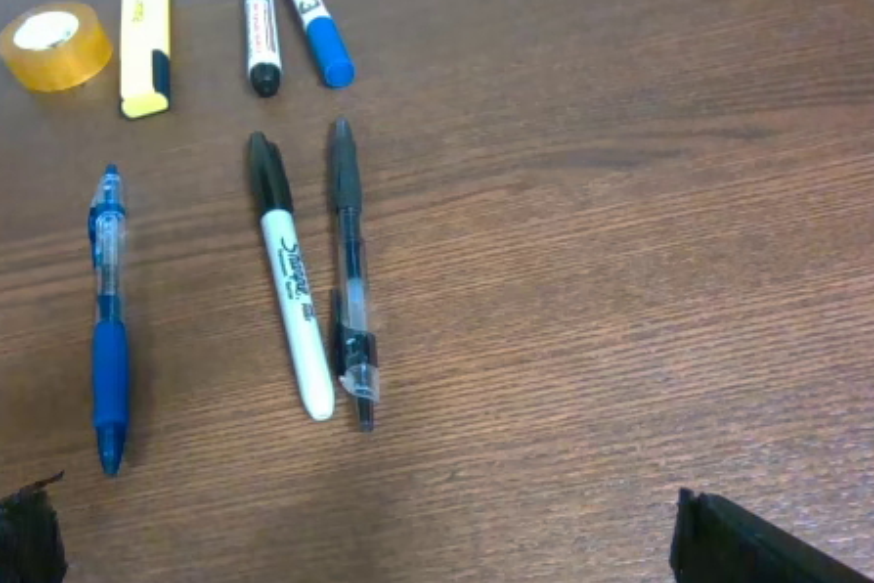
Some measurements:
For a 90 mm opening, is the tape roll narrow enough?
Yes.
What depth does the camera see the white marker at <272, 192> at?
256 mm.
Find the distance between the white marker at <272, 192> and the blue pen at <108, 216>.
71 mm.
